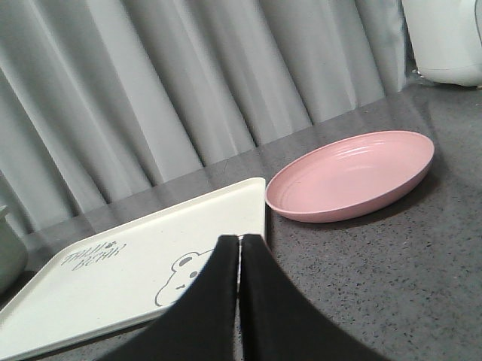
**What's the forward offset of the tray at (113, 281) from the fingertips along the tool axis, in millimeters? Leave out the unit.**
289

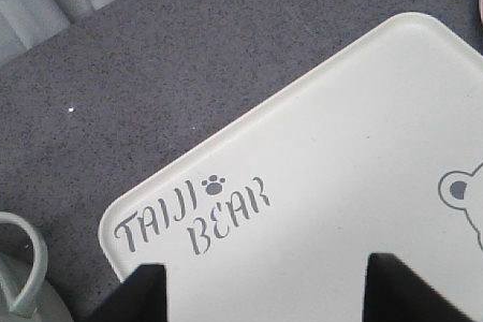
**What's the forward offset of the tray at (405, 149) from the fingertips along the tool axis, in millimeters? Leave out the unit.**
336

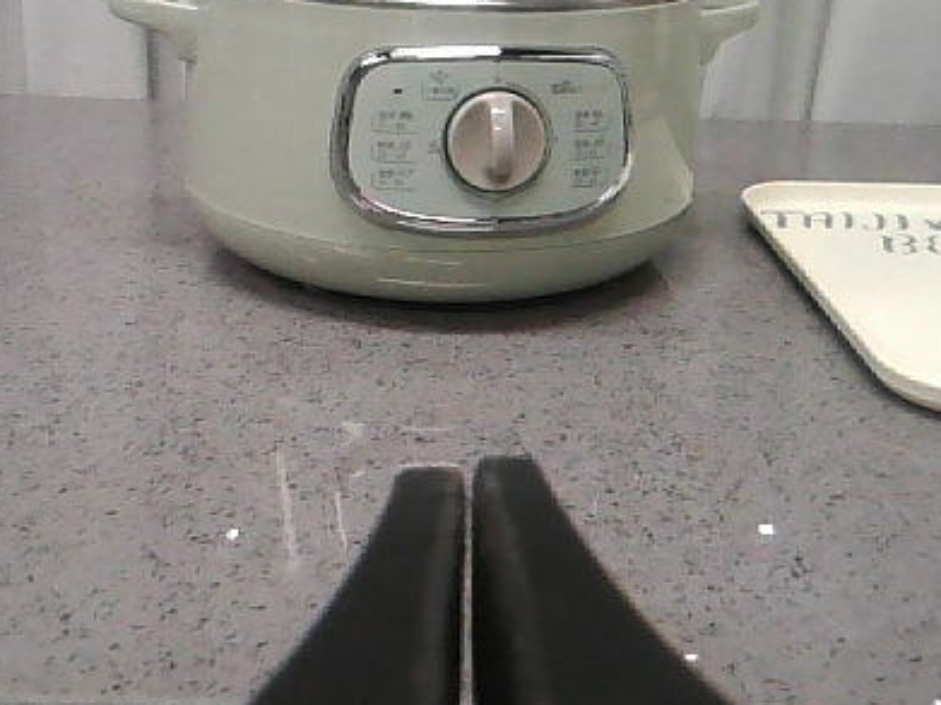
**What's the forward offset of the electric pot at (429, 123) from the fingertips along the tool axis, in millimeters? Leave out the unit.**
339

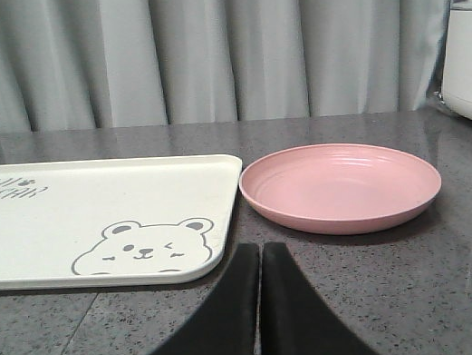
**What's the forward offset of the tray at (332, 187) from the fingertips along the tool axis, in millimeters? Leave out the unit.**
339

